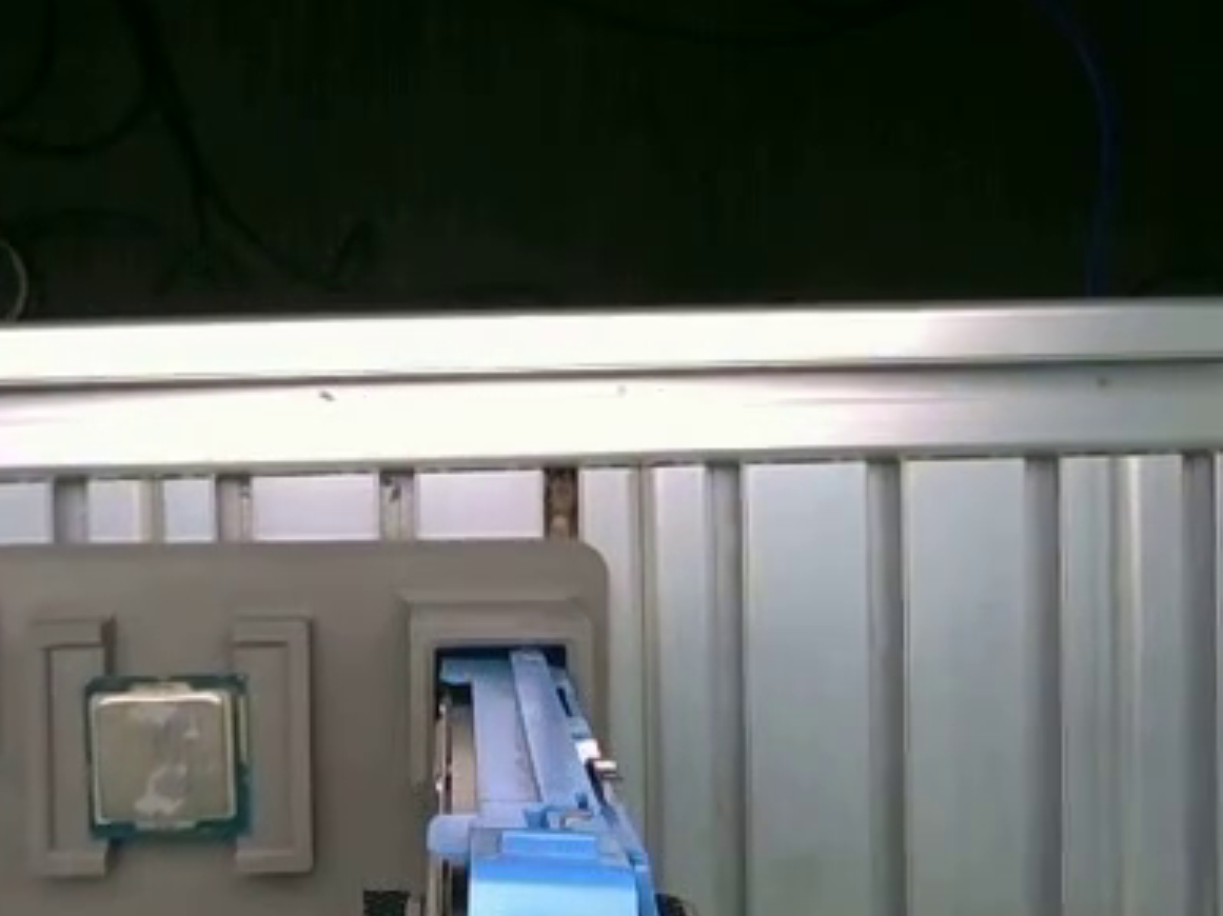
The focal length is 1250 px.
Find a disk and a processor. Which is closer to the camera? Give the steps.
Disk: pixel (516, 753), depth: about 19.4 cm
Processor: pixel (165, 756), depth: about 28.7 cm
Comparison: 19.4 < 28.7
Closer to the camera: disk
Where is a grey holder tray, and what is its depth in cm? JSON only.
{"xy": [371, 608], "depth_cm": 30.0}
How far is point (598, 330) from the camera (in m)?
0.308
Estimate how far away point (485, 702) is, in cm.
22.5
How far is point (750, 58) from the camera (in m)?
1.149
